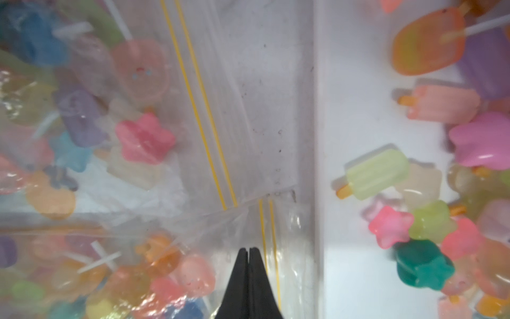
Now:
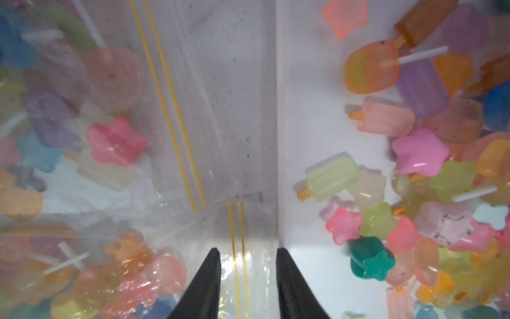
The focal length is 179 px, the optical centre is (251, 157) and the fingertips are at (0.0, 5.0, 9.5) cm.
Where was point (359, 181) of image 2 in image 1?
[409, 176]
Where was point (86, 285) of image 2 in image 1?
[118, 285]
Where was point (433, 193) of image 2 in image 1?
[503, 189]
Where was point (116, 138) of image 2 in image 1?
[145, 134]
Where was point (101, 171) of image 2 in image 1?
[130, 169]
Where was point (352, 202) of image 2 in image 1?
[399, 200]
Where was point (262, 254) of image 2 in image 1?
[293, 257]
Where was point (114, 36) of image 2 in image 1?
[141, 27]
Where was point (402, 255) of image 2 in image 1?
[461, 261]
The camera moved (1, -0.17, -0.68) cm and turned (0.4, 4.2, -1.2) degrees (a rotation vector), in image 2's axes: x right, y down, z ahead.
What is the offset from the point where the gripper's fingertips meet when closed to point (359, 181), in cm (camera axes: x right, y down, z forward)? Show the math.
In image 1: (409, 176)
Lens distortion: small
With the camera's turn undone = (409, 176) rotated by (-0.4, -4.2, 1.2) degrees = (387, 179)
Shift in x = 387 - 359 = 28 px
Pixels from centre = 387 - 251 = 136 px
Depth = (focal length * move right - pixels from centre * move ahead) / shift = (179 * 1 - 136 * (-0.68)) / 28 = (179 - (-92.48)) / 28 = 271.48 / 28 = 9.7 cm
Right of the camera = (x - centre x) * depth / focal length = (359 - 251) * 9.7 / 179 = 5.9 cm
Down from the camera = (y - centre y) * depth / focal length = (181 - 157) * 9.7 / 179 = 1.3 cm
From the fingertips = (right, down, depth) - fingertips = (5.9, 1.3, 9.7) - (0.0, 5.0, 9.5) = (5.9, -3.7, 0.2) cm
Would the fingertips close on that exact spot? no
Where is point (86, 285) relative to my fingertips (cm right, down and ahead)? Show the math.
In image 1: (118, 285)
Lens distortion: small
With the camera's turn undone = (118, 285) rotated by (-0.4, -4.2, 1.2) degrees = (93, 292)
Shift in x = 93 - 86 = 7 px, too small to triangulate
Estimated depth: about 9.8 cm
Right of the camera: about -9.1 cm
Down from the camera: about 6.6 cm
From the fingertips = (right, down, depth) - fingertips = (-9.1, 6.6, 9.8) - (0.0, 5.0, 9.5) = (-9.1, 1.6, 0.3) cm
Would the fingertips close on that exact spot? no
